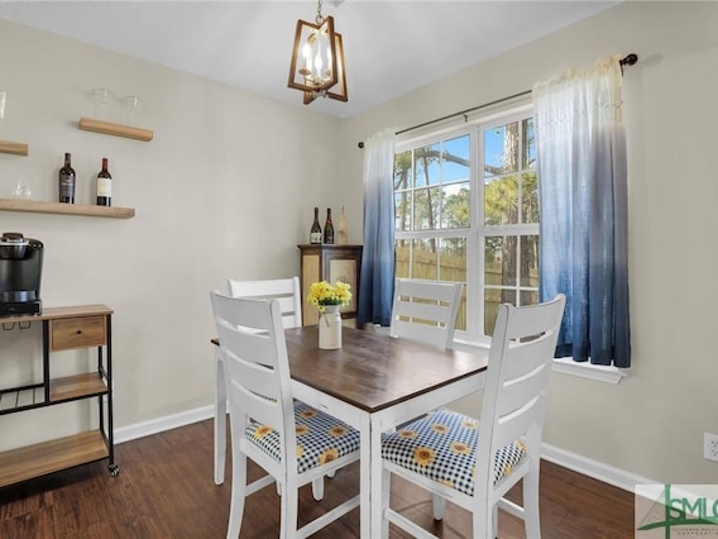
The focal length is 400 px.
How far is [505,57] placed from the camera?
257cm

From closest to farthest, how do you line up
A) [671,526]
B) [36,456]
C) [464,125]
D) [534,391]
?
1. [534,391]
2. [671,526]
3. [36,456]
4. [464,125]

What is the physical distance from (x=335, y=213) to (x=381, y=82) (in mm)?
1217

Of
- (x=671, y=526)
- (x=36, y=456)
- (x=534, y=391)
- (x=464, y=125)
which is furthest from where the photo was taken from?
(x=464, y=125)

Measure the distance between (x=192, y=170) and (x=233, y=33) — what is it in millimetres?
980

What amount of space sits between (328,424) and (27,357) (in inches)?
75.4

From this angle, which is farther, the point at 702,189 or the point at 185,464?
the point at 185,464

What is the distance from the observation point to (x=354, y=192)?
367cm

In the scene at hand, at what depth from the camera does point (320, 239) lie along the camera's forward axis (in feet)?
11.5

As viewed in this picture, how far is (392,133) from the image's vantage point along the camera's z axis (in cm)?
319

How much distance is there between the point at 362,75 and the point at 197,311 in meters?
2.12

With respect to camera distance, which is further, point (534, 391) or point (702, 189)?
point (702, 189)

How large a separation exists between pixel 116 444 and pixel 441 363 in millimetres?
2250

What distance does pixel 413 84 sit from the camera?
3067 millimetres

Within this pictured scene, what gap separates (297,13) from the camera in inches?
86.4

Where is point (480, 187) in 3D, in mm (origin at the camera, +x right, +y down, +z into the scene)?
(847, -567, 2772)

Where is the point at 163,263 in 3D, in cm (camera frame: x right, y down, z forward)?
(-137, -4, 281)

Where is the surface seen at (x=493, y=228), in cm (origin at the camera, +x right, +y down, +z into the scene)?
(91, -28, 269)

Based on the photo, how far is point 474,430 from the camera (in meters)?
1.62

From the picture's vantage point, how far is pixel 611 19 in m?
2.11

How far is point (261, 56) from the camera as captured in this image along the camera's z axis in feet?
8.75

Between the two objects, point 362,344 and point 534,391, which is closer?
point 534,391

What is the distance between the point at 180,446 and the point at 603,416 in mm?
2536
